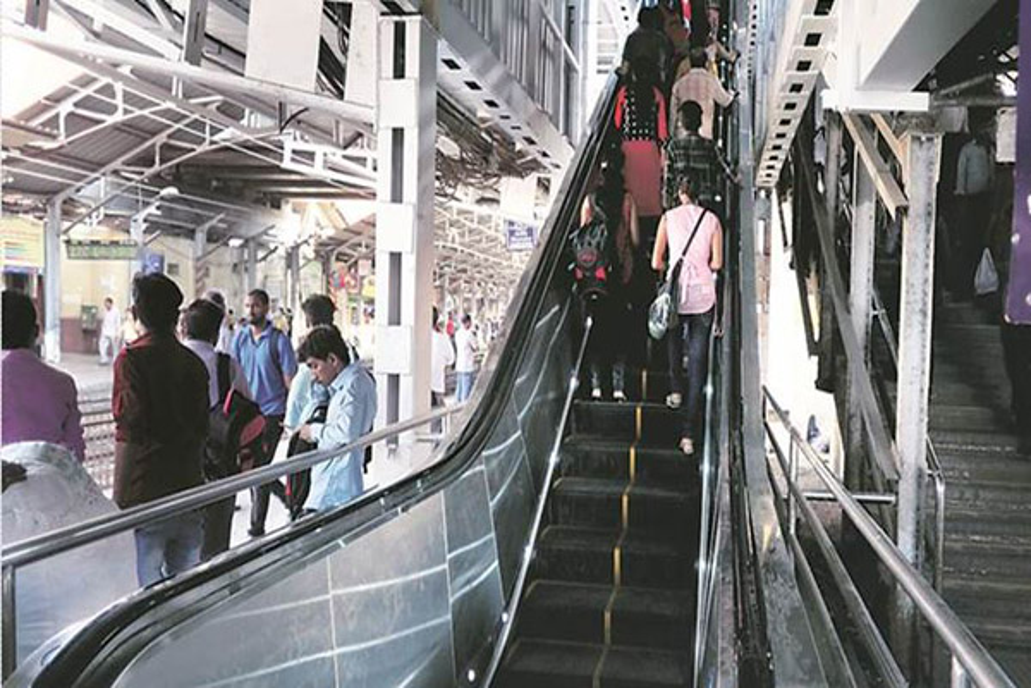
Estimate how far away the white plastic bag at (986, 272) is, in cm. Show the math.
Edges: (984, 248), (991, 294)
Physical size ≈ 34.1 cm
Apparent size = √((991 − 984)² + (294 − 248)²) = 47 px
Focal length ≈ 940 px
Depth = focal length × physical size ÷ apparent size = 940 × 34.1 ÷ 47 = 682.0 cm
